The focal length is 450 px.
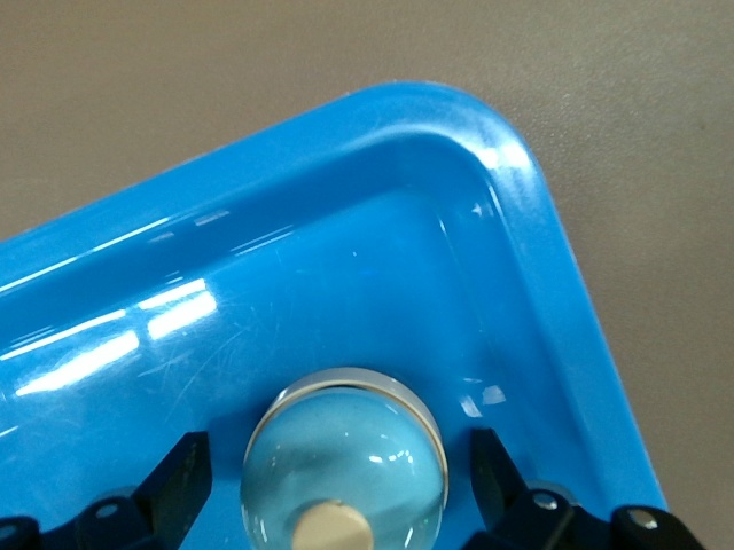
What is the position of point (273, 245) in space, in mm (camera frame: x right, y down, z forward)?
(-31, -10, 144)

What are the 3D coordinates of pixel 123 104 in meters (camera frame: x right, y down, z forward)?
(-0.083, -0.058, 0.148)

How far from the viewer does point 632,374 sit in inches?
5.79

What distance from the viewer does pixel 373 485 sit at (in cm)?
11.1

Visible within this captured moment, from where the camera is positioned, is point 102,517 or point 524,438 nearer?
point 102,517

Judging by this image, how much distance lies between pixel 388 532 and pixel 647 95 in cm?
15.3

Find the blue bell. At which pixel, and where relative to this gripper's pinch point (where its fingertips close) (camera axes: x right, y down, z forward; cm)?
(342, 463), offset (0.4, -1.3, -5.2)

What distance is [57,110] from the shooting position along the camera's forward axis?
0.149 m

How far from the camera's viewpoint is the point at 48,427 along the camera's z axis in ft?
0.489

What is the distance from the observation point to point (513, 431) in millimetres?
145

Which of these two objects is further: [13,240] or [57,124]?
[57,124]

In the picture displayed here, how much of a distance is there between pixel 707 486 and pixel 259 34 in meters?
0.213

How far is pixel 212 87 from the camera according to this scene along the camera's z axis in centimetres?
14.7

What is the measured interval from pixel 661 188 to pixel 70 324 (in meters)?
0.199

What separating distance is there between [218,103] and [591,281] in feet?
0.450

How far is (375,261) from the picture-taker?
0.143m

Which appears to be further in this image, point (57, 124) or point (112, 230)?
point (57, 124)

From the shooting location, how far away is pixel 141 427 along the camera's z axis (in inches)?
5.86
